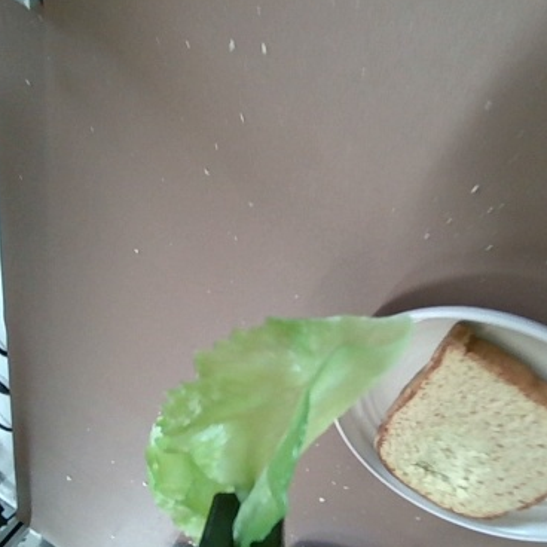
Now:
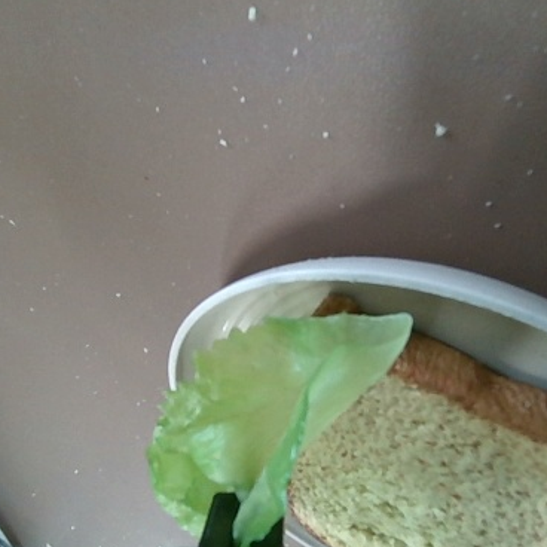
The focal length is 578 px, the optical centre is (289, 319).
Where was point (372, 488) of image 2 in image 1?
[445, 437]
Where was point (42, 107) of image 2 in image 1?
[309, 188]
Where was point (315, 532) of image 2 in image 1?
[389, 466]
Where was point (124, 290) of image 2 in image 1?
[302, 294]
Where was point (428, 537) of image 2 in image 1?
[468, 472]
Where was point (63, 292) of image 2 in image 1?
[247, 286]
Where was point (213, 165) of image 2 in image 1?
[412, 244]
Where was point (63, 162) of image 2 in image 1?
[304, 217]
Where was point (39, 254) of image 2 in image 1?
[243, 261]
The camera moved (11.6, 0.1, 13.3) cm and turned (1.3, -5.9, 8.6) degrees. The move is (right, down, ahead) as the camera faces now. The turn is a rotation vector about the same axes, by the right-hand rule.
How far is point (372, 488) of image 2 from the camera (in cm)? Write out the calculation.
Same point in image 1: (445, 437)
Lens distortion: small
With the camera's turn undone = (445, 437) rotated by (-1.3, 5.9, -8.6) degrees = (529, 425)
Shift in x = 529 - 372 = 157 px
Pixels from centre = 529 - 289 = 240 px
Depth = (focal length · move right - pixels from centre · move ahead) / shift = (578 · 11.6 - 240 · 13.3) / 157 = (6704.8 - 3192) / 157 = 3512.8 / 157 = 22.4 cm
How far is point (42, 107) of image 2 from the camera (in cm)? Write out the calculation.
Same point in image 1: (309, 188)
Lens distortion: small
With the camera's turn undone = (309, 188) rotated by (-1.3, 5.9, -8.6) degrees = (350, 195)
Shift in x = 350 - 42 = 308 px
Pixels from centre = 350 - 289 = 61 px
Depth = (focal length · move right - pixels from centre · move ahead) / shift = (578 · 11.6 - 61 · 13.3) / 308 = (6704.8 - 811.3) / 308 = 5893.5 / 308 = 19.1 cm
